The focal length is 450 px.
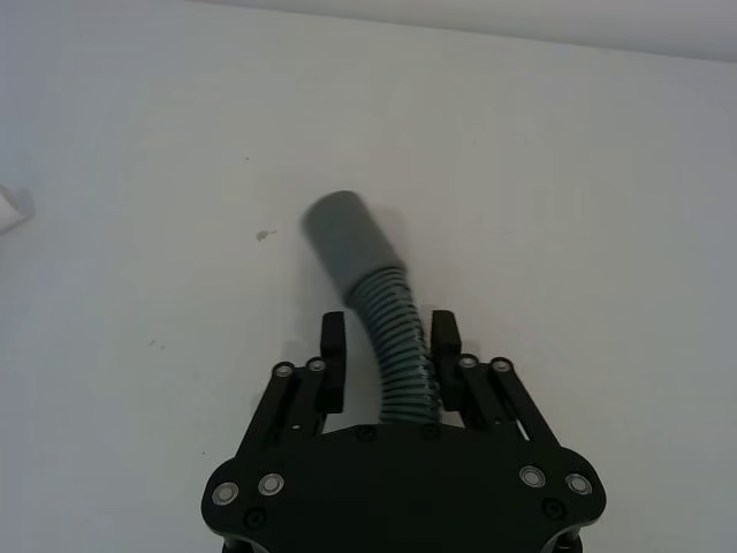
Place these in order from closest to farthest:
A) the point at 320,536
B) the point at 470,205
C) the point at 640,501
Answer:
1. the point at 320,536
2. the point at 640,501
3. the point at 470,205

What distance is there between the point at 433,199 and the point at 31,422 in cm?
18.0

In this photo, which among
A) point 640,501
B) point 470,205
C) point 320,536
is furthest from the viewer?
point 470,205

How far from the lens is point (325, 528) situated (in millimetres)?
94

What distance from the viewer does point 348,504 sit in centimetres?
9.9

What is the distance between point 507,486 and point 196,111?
0.735 feet

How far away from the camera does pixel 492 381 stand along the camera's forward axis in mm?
148

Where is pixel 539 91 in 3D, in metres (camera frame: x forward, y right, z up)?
(0.233, 0.087, 0.096)

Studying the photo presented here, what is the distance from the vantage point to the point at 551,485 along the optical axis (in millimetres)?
99

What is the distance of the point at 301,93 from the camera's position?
23.7 cm

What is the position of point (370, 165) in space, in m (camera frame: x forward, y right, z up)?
(0.212, 0.000, 0.052)

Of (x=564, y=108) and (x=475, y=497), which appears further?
(x=564, y=108)

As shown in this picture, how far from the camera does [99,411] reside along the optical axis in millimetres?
164

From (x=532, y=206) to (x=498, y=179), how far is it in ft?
0.07

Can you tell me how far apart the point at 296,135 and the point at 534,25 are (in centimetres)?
15.7

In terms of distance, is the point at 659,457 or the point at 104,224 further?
the point at 104,224

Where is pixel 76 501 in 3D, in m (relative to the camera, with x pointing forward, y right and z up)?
(0.151, -0.099, -0.076)

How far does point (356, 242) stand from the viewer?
0.574ft

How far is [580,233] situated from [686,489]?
3.94 inches

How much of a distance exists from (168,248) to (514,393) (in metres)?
0.15

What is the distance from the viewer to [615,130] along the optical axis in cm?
21.8

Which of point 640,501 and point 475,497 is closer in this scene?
point 475,497

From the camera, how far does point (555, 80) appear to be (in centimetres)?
23.7
